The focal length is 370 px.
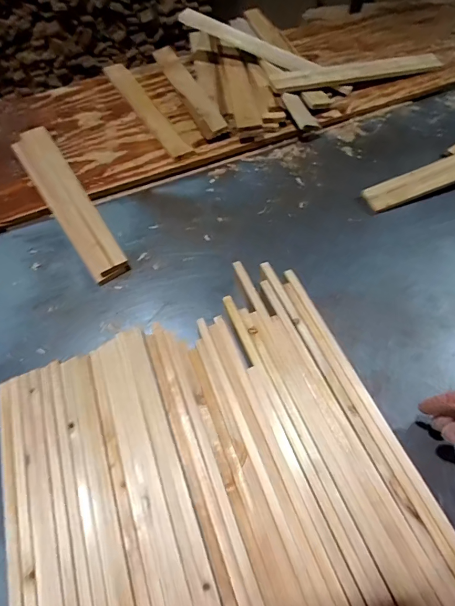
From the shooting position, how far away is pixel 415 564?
0.43 meters

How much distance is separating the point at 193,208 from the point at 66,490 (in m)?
0.59

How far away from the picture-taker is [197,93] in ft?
3.26

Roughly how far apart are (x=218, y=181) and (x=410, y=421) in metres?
0.63

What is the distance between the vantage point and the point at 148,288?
28.85 inches

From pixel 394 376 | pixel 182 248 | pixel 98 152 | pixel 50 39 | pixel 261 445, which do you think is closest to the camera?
pixel 261 445

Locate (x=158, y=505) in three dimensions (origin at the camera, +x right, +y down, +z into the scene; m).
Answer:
(-0.089, 0.261, 0.482)

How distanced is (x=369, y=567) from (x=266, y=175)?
0.75 m

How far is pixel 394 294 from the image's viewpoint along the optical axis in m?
0.69

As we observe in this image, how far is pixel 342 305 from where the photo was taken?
2.214 feet

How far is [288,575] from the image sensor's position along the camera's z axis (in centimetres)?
43.5

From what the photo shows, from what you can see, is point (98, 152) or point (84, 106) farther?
point (84, 106)

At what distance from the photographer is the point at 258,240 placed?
0.77 metres

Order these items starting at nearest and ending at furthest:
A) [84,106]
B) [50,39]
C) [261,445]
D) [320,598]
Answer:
[320,598], [261,445], [84,106], [50,39]

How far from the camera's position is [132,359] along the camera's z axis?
1.931 feet

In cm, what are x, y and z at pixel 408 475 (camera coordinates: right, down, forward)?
(23.2, 22.1, 48.0)

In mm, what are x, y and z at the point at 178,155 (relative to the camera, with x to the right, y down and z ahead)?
(-116, -350, 891)

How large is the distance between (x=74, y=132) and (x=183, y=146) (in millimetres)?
330

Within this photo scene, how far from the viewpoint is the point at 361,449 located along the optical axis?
19.75 inches

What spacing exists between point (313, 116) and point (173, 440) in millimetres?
845

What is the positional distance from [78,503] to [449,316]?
65.3cm

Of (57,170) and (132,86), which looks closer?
(57,170)

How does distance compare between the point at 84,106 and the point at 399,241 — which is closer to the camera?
the point at 399,241
